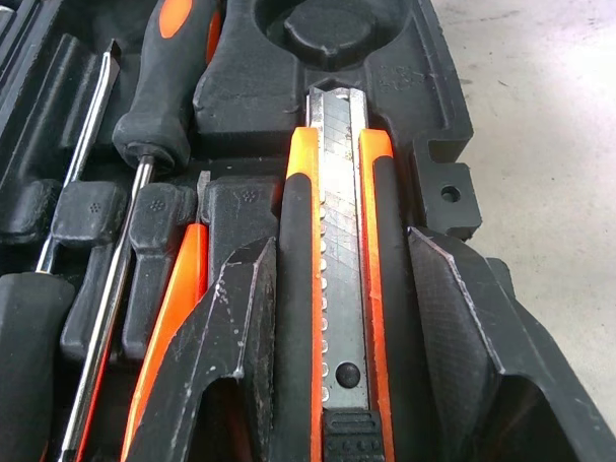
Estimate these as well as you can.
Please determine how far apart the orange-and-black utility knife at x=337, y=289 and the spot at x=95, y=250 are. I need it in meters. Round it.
Around 0.06m, point to point.
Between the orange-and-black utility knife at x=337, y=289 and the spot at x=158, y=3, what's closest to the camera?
The orange-and-black utility knife at x=337, y=289, it seems.
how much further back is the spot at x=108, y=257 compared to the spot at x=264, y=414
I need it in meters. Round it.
Approximately 0.03m.
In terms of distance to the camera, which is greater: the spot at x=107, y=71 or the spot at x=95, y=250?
The spot at x=107, y=71 is further.
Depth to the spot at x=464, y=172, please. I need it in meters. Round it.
Depth: 0.11m.
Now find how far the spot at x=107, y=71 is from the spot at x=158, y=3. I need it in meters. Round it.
approx 0.03m
